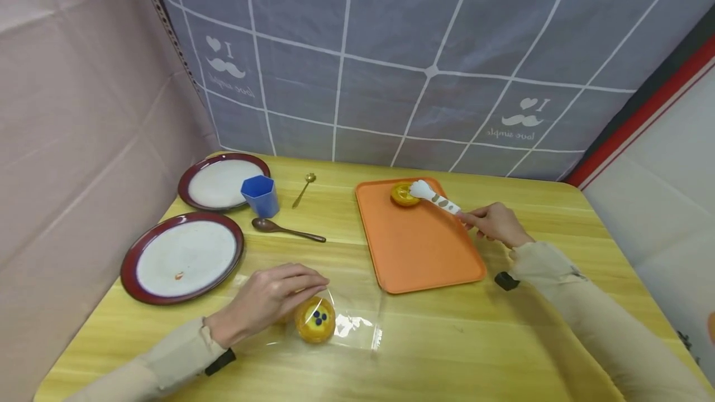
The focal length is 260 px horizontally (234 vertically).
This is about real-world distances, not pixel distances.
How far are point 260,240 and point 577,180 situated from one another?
0.827 metres

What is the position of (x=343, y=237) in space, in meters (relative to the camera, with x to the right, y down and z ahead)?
(-0.033, 0.086, 0.549)

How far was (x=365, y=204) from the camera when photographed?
23.83 inches

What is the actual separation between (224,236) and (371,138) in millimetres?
392

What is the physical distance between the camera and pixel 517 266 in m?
0.393

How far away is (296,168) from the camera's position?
68.4 centimetres

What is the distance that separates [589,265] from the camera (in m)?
0.520

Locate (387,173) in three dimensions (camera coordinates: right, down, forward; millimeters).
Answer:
(76, -79, 687)

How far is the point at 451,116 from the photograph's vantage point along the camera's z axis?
0.543m

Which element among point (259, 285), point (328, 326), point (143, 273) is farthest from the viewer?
point (143, 273)

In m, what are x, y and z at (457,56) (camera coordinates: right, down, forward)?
(0.166, -0.268, 0.437)

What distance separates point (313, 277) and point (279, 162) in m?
0.432

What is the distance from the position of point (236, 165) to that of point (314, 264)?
0.337m

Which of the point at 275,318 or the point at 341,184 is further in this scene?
the point at 341,184

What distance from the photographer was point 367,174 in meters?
0.678

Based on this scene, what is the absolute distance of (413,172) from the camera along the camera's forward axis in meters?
0.692

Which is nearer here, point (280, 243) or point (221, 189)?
point (280, 243)

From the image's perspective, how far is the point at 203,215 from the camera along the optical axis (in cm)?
56.1

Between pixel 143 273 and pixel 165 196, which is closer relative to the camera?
pixel 143 273

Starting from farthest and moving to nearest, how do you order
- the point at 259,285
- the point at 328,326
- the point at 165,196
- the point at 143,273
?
the point at 165,196
the point at 143,273
the point at 328,326
the point at 259,285

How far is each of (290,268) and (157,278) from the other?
0.969ft

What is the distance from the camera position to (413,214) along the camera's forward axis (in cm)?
59.3

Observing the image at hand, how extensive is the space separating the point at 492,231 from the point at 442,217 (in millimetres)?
145
